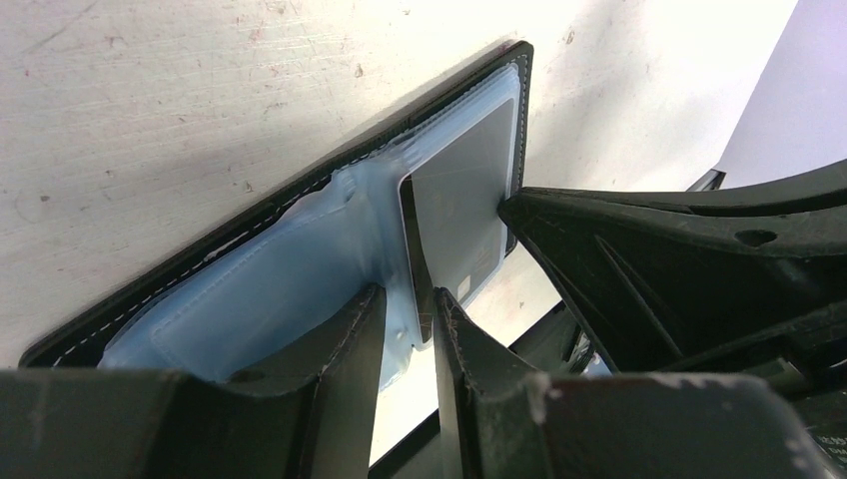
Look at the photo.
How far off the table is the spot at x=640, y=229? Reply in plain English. The spot at x=640, y=229 is 6.0 centimeters above the table.
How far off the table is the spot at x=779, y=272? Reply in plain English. The spot at x=779, y=272 is 9.8 centimeters above the table.
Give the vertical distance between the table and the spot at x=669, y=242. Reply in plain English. The spot at x=669, y=242 is 6.9 centimeters above the table.
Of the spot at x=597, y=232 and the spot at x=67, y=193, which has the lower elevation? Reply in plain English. The one that's lower is the spot at x=67, y=193.
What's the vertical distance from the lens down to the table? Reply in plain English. The camera is 9.1 centimeters above the table.
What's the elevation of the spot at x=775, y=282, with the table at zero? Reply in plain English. The spot at x=775, y=282 is 9.9 centimeters above the table.
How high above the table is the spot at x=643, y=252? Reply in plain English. Measured up from the table, the spot at x=643, y=252 is at 6.4 centimeters.
